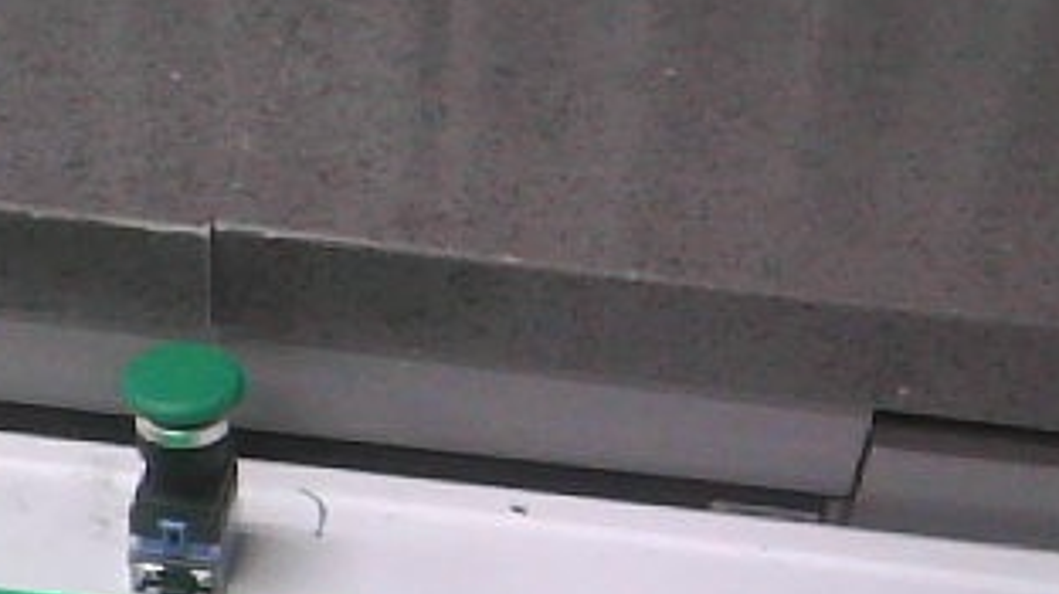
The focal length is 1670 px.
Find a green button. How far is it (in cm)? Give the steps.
Pixel: (181, 385)
Edges: (123, 385), (242, 385)
Size in the image = 242 - 123 = 119 px
Physical size ≈ 3.5 cm
Distance = focal length × physical size / size in the image = 1670 × 3.5 / 119 = 49.1 cm
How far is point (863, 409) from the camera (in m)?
0.564
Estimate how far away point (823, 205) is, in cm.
58.4
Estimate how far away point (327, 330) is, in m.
0.557
